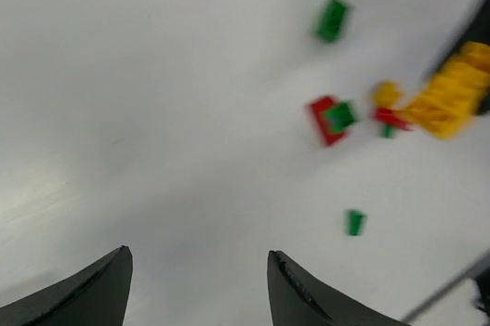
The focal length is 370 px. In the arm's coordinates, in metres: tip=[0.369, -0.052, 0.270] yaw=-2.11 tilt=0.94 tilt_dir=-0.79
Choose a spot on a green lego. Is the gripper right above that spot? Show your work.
Green lego: at (330, 25)
Where the gripper would land: (129, 232)
Error right in the picture: about 0.247 m
Error up in the picture: about 0.268 m
Picture right, in the arm's axes = (cos(yaw), sin(yaw)) = (cos(-2.11), sin(-2.11)) = (-0.513, -0.858)
Picture up, in the arm's axes = (-sin(yaw), cos(yaw)) = (0.858, -0.513)
Move = error right * picture right + error up * picture up = 0.247 * (-0.513, -0.858) + 0.268 * (0.858, -0.513) = (0.103, -0.349) m
Target = tip + move = (0.369, -0.052) + (0.103, -0.349) = (0.472, -0.401) m
Length of the move = sqrt(0.103^2 + (-0.349)^2) = 0.364 m
Lined up (within 0.02 m)? 0.364 >= 0.02, so no
